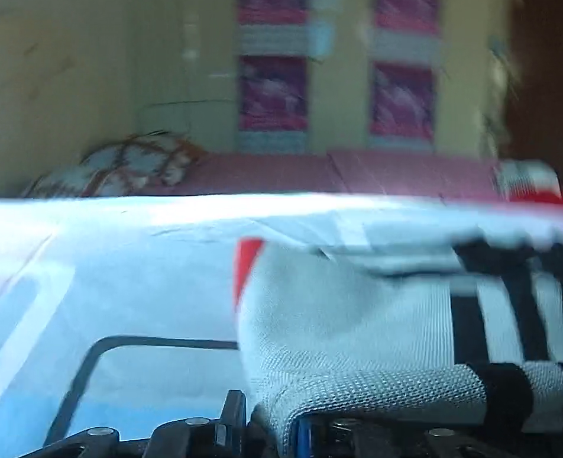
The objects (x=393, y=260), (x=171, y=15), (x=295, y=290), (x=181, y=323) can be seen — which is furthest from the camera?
(x=171, y=15)

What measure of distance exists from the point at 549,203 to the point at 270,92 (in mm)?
1767

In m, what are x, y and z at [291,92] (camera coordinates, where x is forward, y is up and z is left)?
(2.600, 0.823, -0.060)

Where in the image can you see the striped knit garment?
(363,318)

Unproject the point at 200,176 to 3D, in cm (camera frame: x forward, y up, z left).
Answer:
(176.2, 21.6, 32.0)

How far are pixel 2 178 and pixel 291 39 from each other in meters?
1.84

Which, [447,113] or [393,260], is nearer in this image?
[393,260]

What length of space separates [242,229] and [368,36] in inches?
96.81

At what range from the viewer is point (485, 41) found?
2443mm

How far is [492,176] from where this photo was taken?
164.3 cm

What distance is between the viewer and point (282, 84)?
2.58 m

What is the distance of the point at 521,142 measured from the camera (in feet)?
10.19

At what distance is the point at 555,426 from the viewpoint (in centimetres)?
13.5

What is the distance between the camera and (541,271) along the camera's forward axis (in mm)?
268

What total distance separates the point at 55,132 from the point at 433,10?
219.0cm

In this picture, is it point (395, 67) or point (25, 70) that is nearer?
point (25, 70)

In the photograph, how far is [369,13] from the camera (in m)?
2.41

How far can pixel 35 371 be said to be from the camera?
20.1 cm
